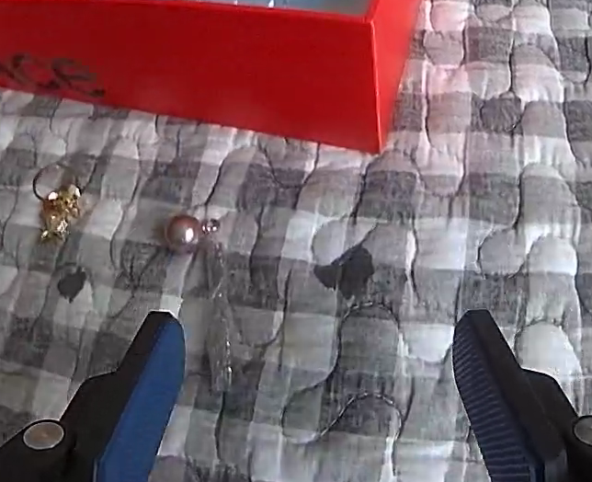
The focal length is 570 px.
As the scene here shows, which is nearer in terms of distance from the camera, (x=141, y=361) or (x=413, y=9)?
(x=141, y=361)

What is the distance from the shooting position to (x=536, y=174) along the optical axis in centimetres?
16.3

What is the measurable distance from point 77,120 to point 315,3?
105mm

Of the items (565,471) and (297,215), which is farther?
(297,215)

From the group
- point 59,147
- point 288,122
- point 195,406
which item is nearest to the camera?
point 195,406

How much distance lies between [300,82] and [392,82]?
34 mm

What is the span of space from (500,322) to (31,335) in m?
0.140

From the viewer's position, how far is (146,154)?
0.189m

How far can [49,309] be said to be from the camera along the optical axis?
16.7 cm

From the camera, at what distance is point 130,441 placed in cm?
8.7

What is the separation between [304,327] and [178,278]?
0.134 feet

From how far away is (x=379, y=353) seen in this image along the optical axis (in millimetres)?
147

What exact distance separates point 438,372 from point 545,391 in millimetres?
55

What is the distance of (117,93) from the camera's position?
0.190m

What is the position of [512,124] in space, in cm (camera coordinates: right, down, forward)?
(7.1, -3.7, 17.3)

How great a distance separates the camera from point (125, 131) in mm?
195

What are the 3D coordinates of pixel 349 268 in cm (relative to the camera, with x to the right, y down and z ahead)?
(1.5, 0.8, 15.9)

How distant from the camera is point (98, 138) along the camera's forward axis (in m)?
0.195

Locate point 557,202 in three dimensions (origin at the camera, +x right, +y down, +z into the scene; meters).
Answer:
(0.078, -0.010, 0.157)

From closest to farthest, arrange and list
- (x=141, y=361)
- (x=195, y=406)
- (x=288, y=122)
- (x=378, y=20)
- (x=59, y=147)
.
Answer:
(x=141, y=361) < (x=378, y=20) < (x=195, y=406) < (x=288, y=122) < (x=59, y=147)

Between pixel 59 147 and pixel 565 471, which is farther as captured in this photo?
pixel 59 147

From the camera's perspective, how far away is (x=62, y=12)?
153 mm
